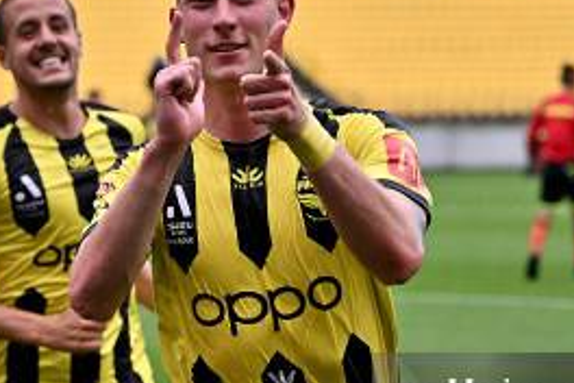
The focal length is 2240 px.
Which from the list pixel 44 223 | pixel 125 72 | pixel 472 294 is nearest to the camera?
pixel 44 223

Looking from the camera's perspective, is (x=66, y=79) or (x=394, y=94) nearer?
(x=66, y=79)

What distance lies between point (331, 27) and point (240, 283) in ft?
147

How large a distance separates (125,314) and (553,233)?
24744 millimetres

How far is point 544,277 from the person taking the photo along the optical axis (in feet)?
78.7

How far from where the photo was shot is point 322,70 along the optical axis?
4798cm

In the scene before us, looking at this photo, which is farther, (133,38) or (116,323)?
(133,38)

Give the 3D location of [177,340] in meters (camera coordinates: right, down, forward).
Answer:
(-0.24, 0.32, 4.88)

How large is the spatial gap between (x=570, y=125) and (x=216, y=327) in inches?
788

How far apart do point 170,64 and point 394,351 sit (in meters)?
0.93

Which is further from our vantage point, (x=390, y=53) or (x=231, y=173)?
(x=390, y=53)

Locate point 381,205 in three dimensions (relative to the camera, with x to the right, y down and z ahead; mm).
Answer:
(183, 27, 4333)

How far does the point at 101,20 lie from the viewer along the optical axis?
153 ft

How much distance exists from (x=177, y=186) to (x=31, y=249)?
91.1 inches

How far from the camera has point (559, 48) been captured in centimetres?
5059

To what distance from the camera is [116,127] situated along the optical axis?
7316mm

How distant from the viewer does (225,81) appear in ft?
15.0

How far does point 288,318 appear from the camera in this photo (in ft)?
15.6

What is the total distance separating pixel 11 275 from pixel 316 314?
7.95 ft

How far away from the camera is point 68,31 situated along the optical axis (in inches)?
274

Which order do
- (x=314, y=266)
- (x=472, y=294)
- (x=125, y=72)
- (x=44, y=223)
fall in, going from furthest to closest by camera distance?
(x=125, y=72), (x=472, y=294), (x=44, y=223), (x=314, y=266)

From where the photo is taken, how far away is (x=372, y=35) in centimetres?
4972

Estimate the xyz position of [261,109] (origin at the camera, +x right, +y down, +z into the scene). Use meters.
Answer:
(-0.05, -0.15, 4.14)
